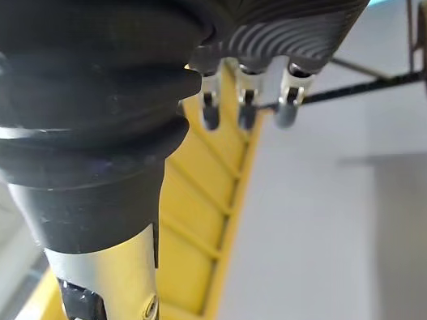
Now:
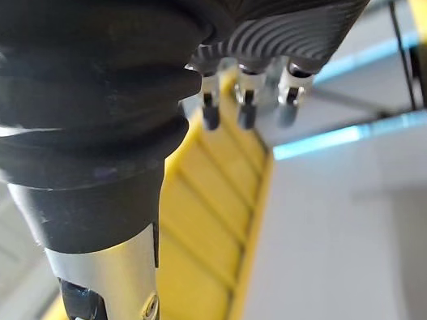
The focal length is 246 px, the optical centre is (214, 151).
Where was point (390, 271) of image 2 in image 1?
[363, 239]
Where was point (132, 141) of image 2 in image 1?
on the gripper
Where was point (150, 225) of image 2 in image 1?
on the gripper
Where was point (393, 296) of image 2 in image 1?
[363, 263]
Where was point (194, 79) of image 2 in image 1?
on the gripper
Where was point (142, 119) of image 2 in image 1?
on the gripper
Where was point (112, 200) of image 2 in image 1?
on the gripper
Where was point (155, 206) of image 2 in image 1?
on the gripper
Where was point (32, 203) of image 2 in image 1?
on the gripper
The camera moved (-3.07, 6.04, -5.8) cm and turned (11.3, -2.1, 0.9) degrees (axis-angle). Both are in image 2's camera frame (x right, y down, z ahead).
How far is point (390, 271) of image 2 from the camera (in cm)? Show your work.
In image 1: (363, 239)
Lens distortion: small
Without the rotation = (363, 239) rotated by (-11.3, 2.1, -0.9) degrees = (393, 299)
Shift in y = 299 - 271 = 28 px
Pixels from centre = 299 - 151 = 148 px
Depth = (focal length × move down - pixels from centre × move ahead) / shift = (246 × 6.04 - 148 × (-5.8)) / 28 = (1485.84 - (-858.4)) / 28 = 2344.24 / 28 = 83.7 cm
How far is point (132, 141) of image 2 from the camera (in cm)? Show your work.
In image 1: it moves with the camera, so can't triangulate
Depth by eye ≈ 6.1 cm
